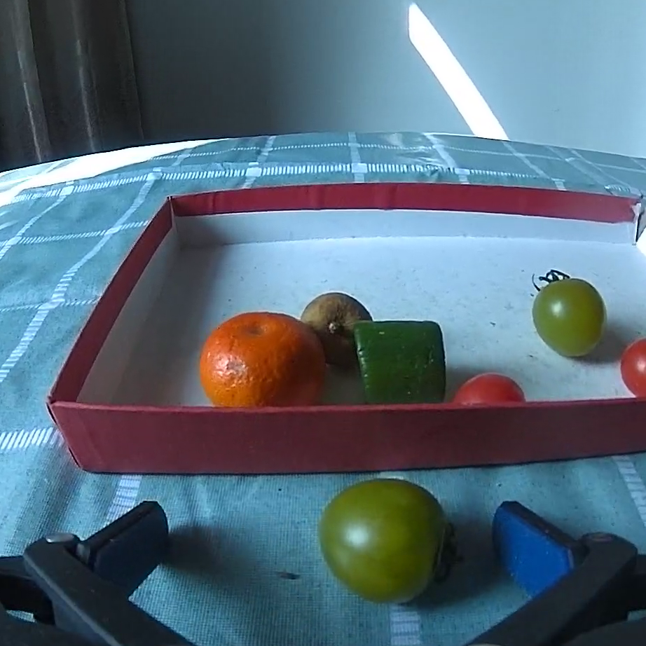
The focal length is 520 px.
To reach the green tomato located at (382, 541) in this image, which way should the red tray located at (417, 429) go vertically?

down

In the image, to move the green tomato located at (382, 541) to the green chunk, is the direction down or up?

up

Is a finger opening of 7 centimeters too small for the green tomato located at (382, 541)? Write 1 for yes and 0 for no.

0

